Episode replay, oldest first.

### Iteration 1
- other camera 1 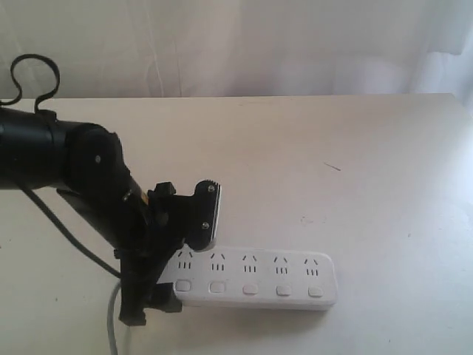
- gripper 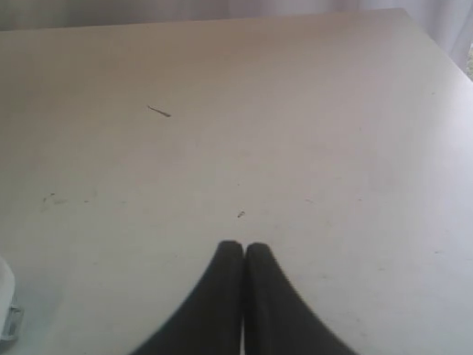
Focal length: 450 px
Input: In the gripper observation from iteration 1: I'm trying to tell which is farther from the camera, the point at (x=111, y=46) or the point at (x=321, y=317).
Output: the point at (x=111, y=46)

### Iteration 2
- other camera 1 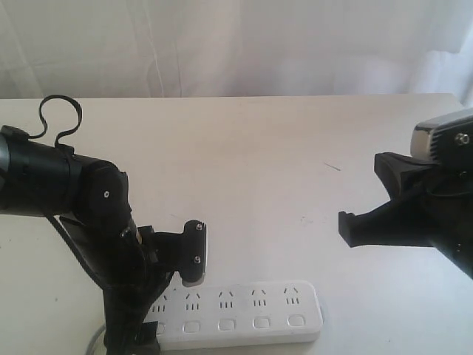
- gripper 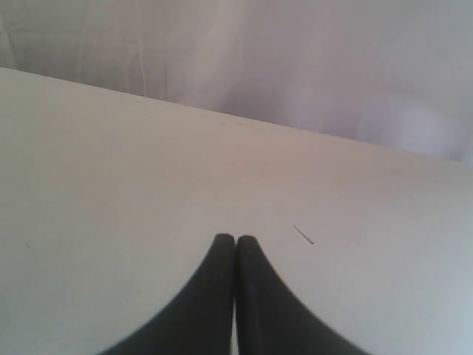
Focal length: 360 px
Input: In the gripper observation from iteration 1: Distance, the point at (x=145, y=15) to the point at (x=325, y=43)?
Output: 30.1 centimeters
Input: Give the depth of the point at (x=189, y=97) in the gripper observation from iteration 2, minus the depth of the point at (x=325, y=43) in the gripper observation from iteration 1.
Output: 13.5 centimeters
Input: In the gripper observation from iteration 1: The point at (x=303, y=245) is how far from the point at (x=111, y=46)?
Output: 44.4 centimeters
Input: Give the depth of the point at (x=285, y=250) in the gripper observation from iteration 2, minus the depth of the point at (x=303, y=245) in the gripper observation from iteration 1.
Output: 10.7 centimeters
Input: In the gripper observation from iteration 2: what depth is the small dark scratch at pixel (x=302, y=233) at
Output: 44.8 centimeters
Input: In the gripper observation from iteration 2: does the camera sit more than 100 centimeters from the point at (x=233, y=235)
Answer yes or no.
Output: no
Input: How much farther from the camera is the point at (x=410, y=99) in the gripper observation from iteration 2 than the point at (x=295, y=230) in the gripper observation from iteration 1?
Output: 28.7 centimeters
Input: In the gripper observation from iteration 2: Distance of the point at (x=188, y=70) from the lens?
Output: 68.1 centimeters
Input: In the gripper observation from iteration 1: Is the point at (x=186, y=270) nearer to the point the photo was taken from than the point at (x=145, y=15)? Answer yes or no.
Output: yes
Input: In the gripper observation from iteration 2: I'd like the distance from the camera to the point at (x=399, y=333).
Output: 34.9 centimeters
